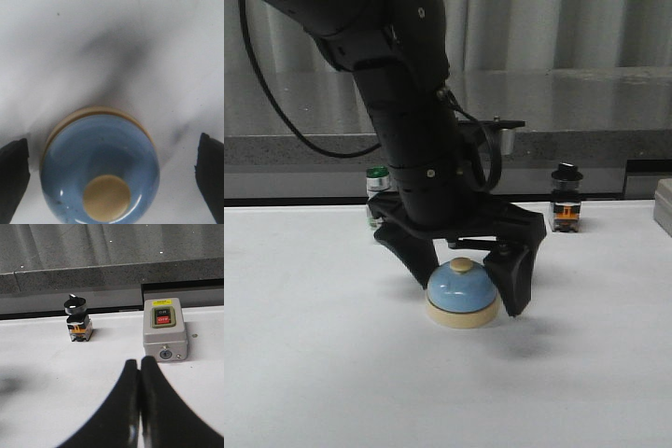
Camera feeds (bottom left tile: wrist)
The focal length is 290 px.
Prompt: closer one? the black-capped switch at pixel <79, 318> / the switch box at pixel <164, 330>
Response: switch box

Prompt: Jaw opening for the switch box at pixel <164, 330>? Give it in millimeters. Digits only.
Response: 58

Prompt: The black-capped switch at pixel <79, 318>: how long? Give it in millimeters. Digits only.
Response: 76

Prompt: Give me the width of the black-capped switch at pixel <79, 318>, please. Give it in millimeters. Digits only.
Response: 35

